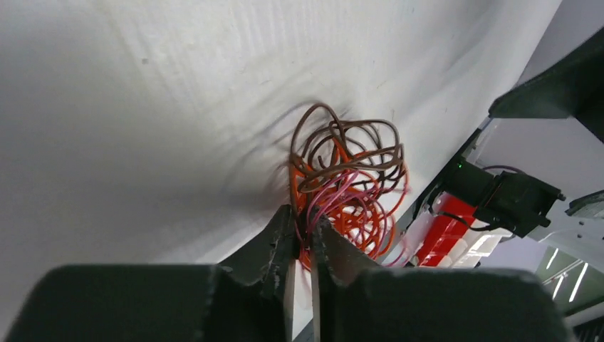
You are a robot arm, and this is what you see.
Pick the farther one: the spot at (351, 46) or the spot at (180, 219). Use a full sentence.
Of the spot at (351, 46) and the spot at (180, 219), the one sitting further away is the spot at (351, 46).
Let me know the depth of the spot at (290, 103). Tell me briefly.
The spot at (290, 103) is at a depth of 5 in.
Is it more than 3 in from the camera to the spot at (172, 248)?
yes
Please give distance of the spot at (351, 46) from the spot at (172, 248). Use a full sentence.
The distance separating the spot at (351, 46) and the spot at (172, 248) is roughly 4 in.
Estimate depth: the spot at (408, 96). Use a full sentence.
The estimated depth of the spot at (408, 96) from the camera is 8 in.
